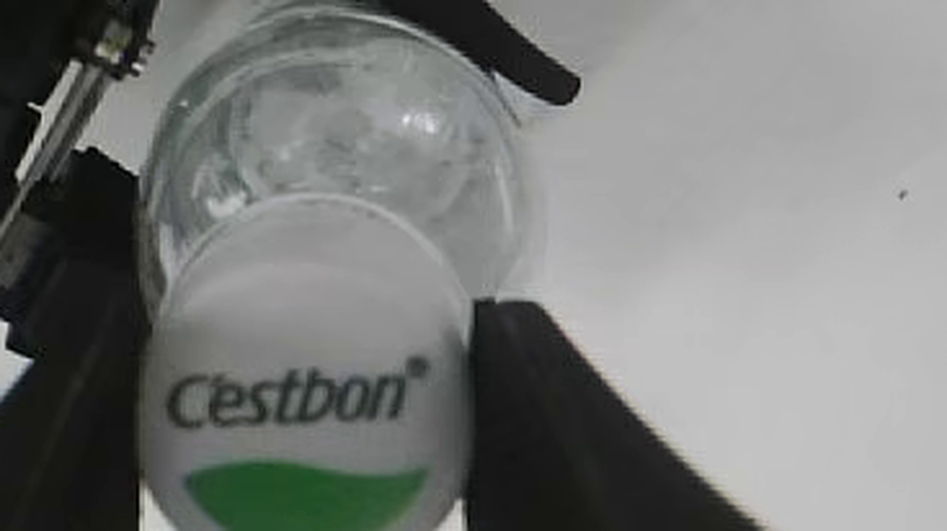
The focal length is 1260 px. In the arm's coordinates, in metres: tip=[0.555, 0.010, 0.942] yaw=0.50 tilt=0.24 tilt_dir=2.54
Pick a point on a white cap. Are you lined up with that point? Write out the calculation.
White cap: at (308, 431)
Going straight down, the gripper lands at: (309, 398)
Error right in the picture ≈ 0.001 m
Error up in the picture ≈ 0.003 m
Picture right, in the arm's axes = (cos(yaw), sin(yaw)) = (cos(0.50), sin(0.50)) = (0.878, 0.479)
Picture up, in the arm's axes = (-sin(yaw), cos(yaw)) = (-0.479, 0.878)
Move = error right * picture right + error up * picture up = 0.001 * (0.878, 0.479) + 0.003 * (-0.479, 0.878) = (-0.001, 0.003) m
Goal = tip + move = (0.555, 0.010) + (-0.001, 0.003) = (0.554, 0.013) m
Distance to move = sqrt((-0.001)^2 + 0.003^2) = 0.003 m
Lined up (within 0.02 m)? 0.003 < 0.02, so yes
